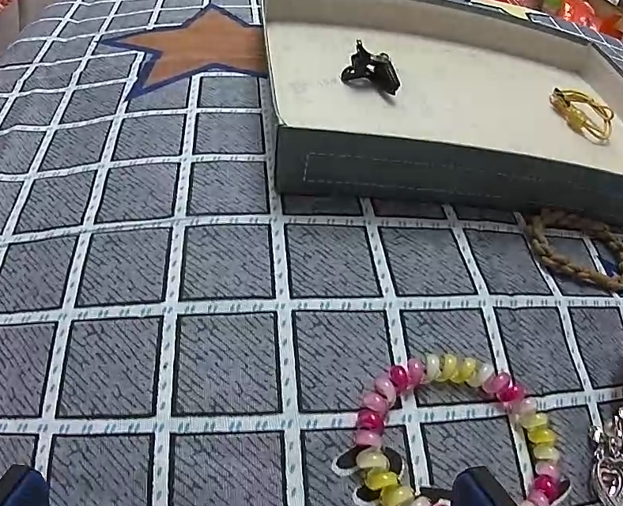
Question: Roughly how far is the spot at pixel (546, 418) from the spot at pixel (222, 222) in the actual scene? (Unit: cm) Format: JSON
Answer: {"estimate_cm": 14}

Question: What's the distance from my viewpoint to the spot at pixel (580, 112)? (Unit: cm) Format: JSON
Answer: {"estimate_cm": 29}

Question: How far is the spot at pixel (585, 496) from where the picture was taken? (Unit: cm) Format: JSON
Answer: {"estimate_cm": 14}

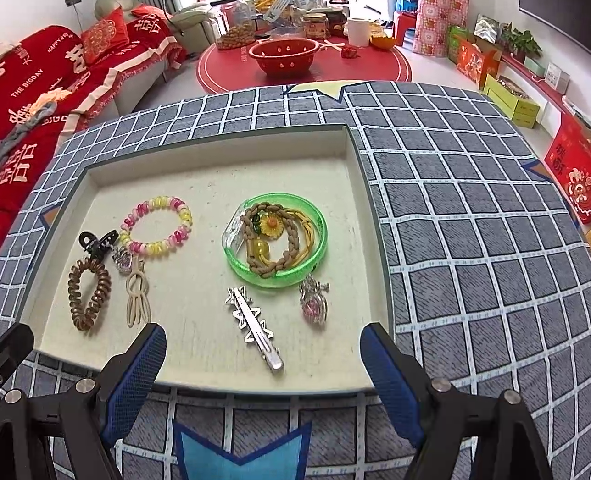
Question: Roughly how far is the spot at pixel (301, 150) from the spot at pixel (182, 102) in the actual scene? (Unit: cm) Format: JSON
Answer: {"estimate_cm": 25}

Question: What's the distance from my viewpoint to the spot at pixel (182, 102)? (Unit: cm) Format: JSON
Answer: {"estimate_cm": 37}

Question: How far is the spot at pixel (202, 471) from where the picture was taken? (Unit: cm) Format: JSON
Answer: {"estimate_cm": 12}

